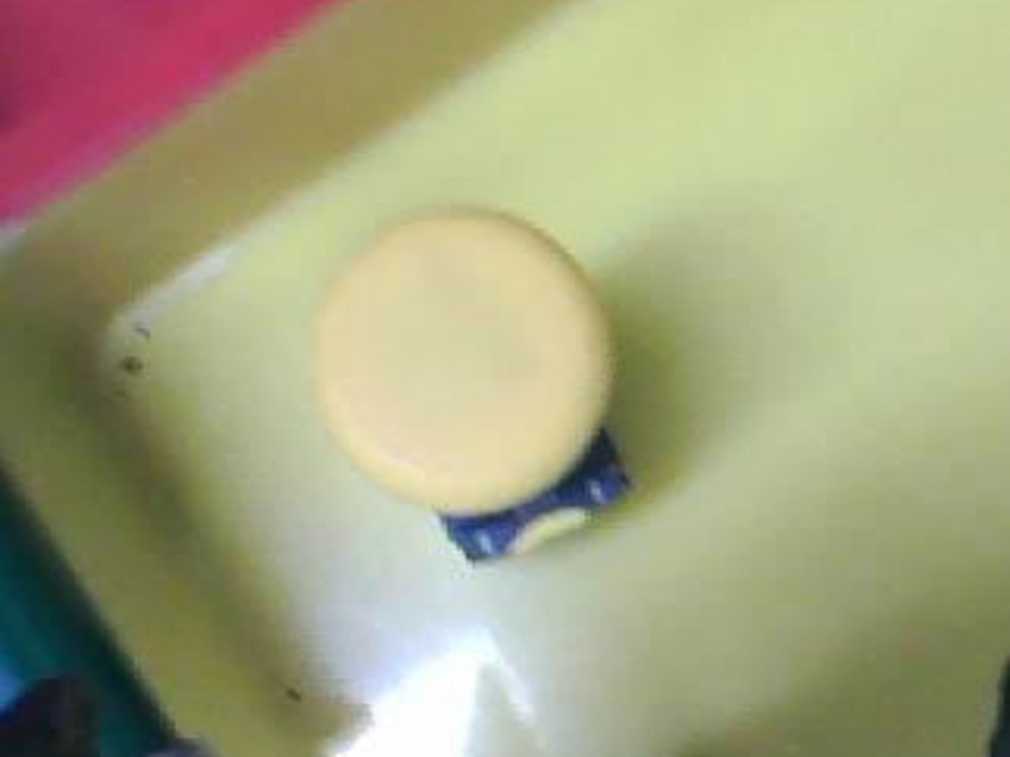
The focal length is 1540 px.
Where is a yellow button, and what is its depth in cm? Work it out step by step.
Pixel: (464, 348)
Edge pixels: (358, 254), (571, 466)
Apparent size = sqrt((571 - 358)**2 + (466 - 254)**2) = 301 px
Real size ~ 3.8 cm
Depth = focal length * real size / apparent size = 1540 * 3.8 / 301 = 19.4 cm
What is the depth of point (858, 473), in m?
0.26
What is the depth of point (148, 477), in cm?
26.9
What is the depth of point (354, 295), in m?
0.20
